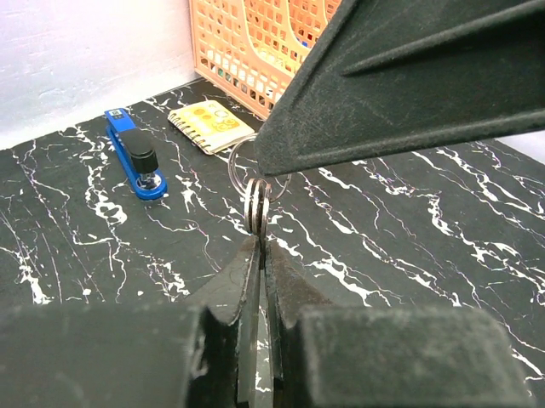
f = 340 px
<question>tcp to the yellow notepad located at 215,129 along the approach axis, how far
Answer in metres. Round it.</question>
<answer>Projected onto the approach axis, the distance from the fingertips to the yellow notepad located at 215,129 comes to 0.30 m.</answer>
<question>Along the approach vector, what's the offset from the TCP to the blue stapler located at 134,150? Answer in metres. Round it.</question>
<answer>Moving straight along its axis, the tool tip reaches the level of the blue stapler located at 134,150 after 0.19 m.</answer>
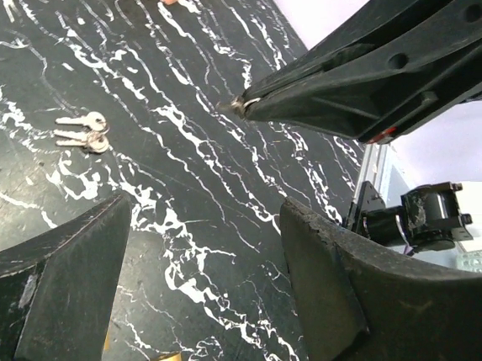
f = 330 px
<question>tcp to the key located at 96,121 along the approach axis, how far
Answer in metres. Round it.</question>
<answer>Projected onto the approach axis, the distance from the fingertips to the key located at 96,121 comes to 0.14 m.</answer>
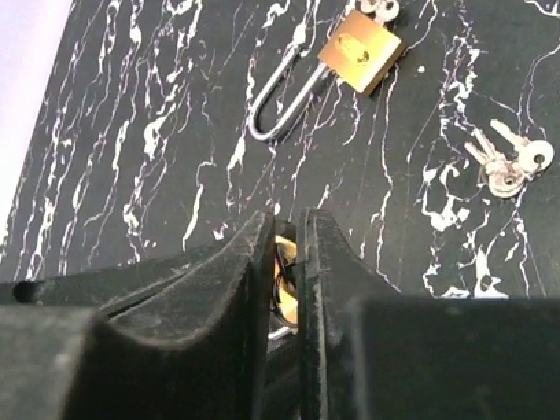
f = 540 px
<question>tcp to the small brass padlock located at 363,50 along the approach axis, how far
Answer in metres. Round it.</question>
<answer>Projected onto the approach axis, the distance from the fingertips to the small brass padlock located at 363,50 comes to 0.21 m.</answer>
